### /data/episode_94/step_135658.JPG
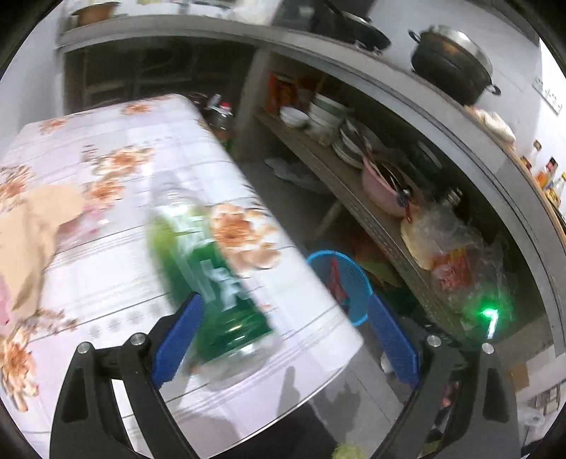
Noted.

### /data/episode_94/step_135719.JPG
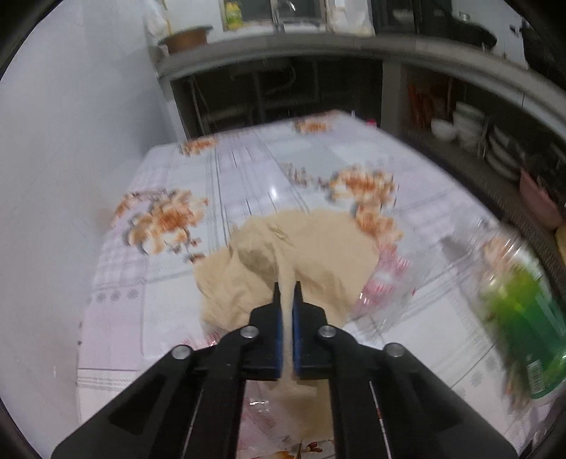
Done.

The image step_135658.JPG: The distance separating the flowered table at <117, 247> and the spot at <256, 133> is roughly 1.021 meters.
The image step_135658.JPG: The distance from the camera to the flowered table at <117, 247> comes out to 0.194 meters.
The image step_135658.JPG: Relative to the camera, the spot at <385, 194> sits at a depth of 0.602 meters.
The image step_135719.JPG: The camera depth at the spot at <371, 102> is 1.021 meters.
